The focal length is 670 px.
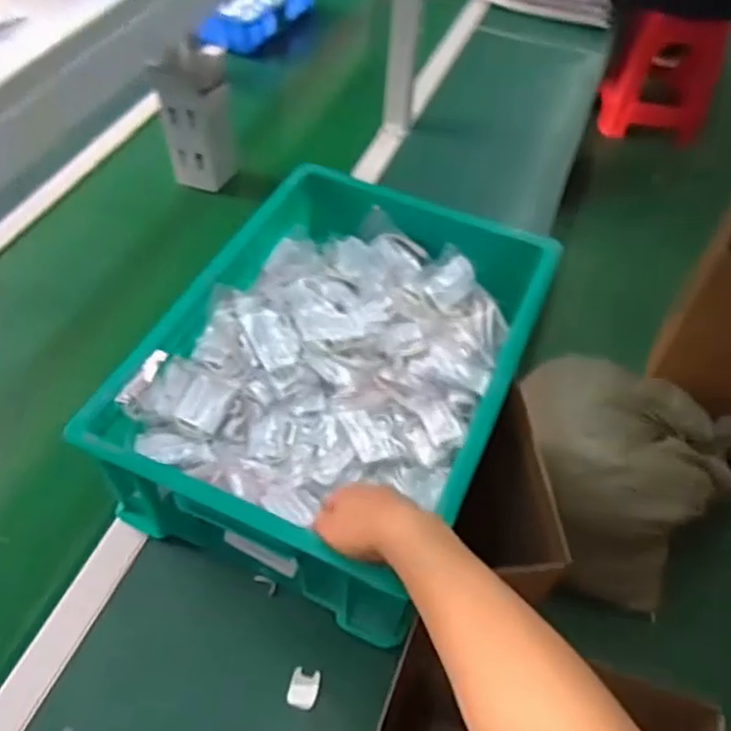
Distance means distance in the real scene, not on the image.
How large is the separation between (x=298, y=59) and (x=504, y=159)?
1.757ft

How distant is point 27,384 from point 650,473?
1124 millimetres

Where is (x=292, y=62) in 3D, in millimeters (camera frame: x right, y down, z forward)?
(-171, -709, 1574)

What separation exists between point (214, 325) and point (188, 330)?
3.6cm

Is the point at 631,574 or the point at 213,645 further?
the point at 631,574

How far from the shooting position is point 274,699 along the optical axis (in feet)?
2.089

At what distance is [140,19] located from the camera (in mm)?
519

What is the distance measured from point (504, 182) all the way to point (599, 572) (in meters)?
0.884

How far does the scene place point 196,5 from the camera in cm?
60.1

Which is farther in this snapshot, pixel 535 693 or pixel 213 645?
pixel 213 645

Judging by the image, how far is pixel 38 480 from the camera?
0.960 metres

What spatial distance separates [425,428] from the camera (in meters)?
0.735

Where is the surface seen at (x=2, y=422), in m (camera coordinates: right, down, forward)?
(-0.506, 0.080, 0.938)

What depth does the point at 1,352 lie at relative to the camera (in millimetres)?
961

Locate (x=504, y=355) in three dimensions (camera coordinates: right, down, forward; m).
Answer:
(0.147, -0.011, 0.713)

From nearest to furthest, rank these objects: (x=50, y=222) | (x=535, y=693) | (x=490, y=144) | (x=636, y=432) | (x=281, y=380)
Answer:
(x=535, y=693) → (x=281, y=380) → (x=50, y=222) → (x=636, y=432) → (x=490, y=144)

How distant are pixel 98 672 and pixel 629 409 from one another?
114.5 centimetres

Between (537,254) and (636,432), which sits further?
(636,432)

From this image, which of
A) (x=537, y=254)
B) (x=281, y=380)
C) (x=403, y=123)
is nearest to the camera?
(x=281, y=380)

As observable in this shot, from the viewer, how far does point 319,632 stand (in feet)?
2.224

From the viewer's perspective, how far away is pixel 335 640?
0.672 meters

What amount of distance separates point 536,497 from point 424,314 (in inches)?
14.84

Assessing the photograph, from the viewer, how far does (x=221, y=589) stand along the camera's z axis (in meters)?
0.701
